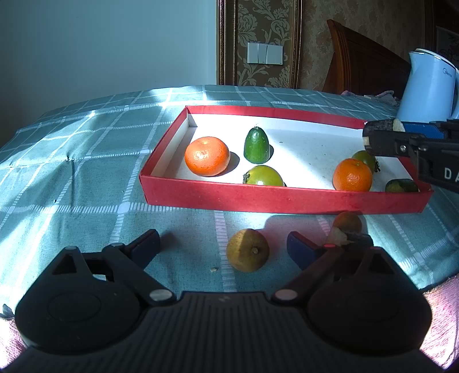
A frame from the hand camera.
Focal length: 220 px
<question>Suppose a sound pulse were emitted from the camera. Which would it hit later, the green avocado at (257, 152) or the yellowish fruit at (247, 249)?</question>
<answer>the green avocado</answer>
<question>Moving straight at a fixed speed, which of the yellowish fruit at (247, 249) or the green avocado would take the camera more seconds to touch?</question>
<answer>the green avocado</answer>
